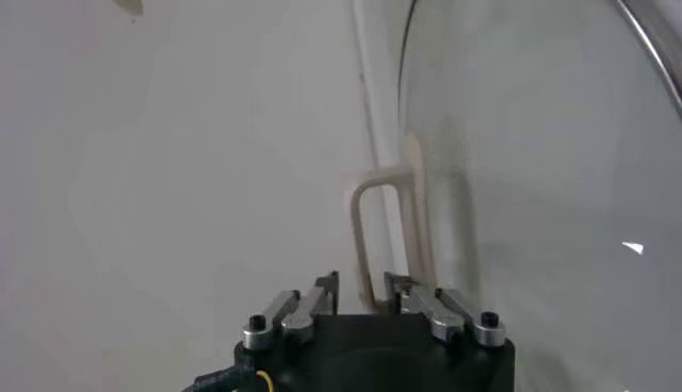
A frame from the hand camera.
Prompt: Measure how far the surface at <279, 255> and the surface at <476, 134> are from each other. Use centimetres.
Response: 43.5 centimetres

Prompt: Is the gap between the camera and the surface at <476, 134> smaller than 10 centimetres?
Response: no

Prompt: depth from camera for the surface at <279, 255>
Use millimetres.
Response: 563 millimetres

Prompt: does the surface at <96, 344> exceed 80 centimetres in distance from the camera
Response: no

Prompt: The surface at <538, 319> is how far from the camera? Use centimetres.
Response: 15.6 centimetres

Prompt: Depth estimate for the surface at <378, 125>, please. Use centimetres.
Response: 47.5 centimetres

